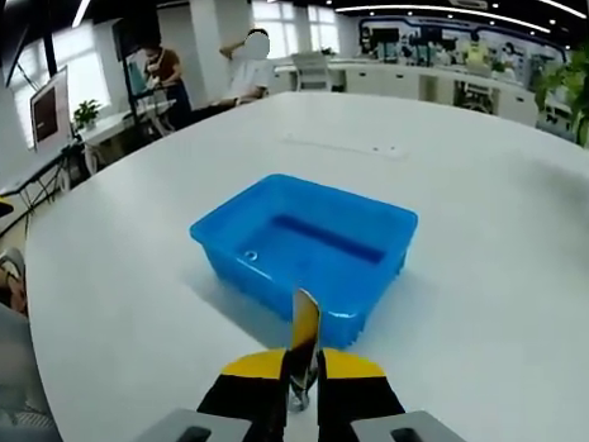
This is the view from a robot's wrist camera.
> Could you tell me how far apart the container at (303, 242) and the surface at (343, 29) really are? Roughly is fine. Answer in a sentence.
My estimate is 6.4 m.
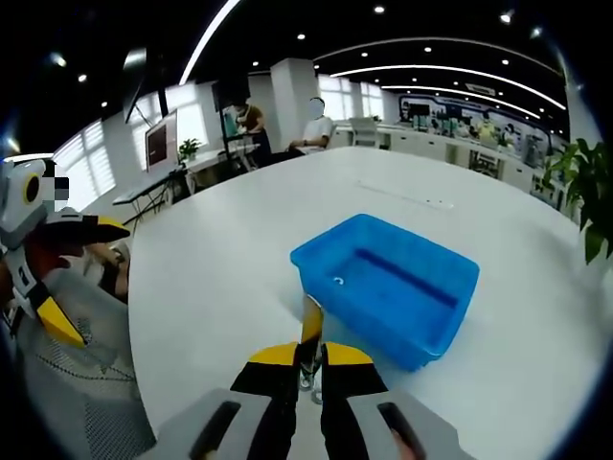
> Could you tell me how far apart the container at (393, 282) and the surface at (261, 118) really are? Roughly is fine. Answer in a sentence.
My estimate is 2.5 m.
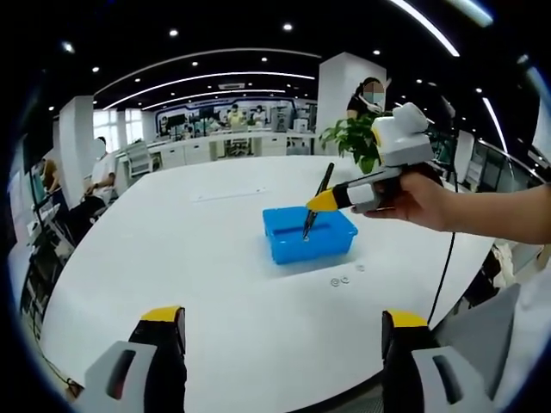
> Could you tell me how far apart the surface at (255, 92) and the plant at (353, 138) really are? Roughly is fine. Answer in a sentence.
My estimate is 4.9 m.
